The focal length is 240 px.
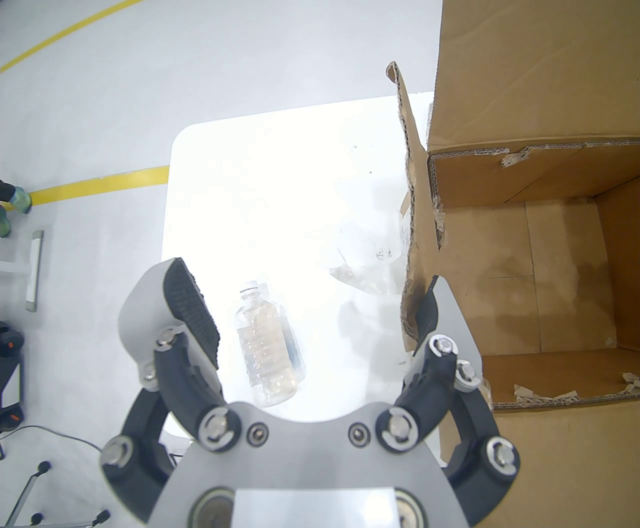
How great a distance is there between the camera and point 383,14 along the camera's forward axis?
3.582ft

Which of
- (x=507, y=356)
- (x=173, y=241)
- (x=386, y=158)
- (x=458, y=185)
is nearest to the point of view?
(x=458, y=185)

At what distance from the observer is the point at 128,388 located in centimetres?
112.3

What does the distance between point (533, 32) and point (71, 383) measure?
6.450 feet

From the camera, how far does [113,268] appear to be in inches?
47.92

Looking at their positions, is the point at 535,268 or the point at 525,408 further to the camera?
the point at 535,268

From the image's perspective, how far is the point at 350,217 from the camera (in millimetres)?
395

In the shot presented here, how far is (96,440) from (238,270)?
1.499 meters

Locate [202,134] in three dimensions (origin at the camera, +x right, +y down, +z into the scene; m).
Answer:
(-0.222, -0.265, 0.470)

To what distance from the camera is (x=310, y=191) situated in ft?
1.358

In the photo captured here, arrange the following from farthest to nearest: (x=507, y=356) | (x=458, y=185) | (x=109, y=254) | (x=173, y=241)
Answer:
(x=109, y=254) → (x=173, y=241) → (x=507, y=356) → (x=458, y=185)

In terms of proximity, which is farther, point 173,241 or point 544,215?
point 173,241

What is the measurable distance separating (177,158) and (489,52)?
1.683 ft

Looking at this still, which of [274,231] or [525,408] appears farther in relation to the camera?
[274,231]

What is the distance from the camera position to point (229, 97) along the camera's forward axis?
1.195 metres

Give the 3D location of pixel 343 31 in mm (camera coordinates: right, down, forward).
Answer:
(155, -1166, 1119)

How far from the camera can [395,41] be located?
1066 mm

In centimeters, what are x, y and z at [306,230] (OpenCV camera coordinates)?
(-1.0, -6.1, 40.6)

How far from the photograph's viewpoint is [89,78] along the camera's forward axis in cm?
141.4

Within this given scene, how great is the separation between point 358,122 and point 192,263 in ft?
1.289

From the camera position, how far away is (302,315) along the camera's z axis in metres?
0.390

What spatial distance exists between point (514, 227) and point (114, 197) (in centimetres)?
170.5

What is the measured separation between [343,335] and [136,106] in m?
1.754
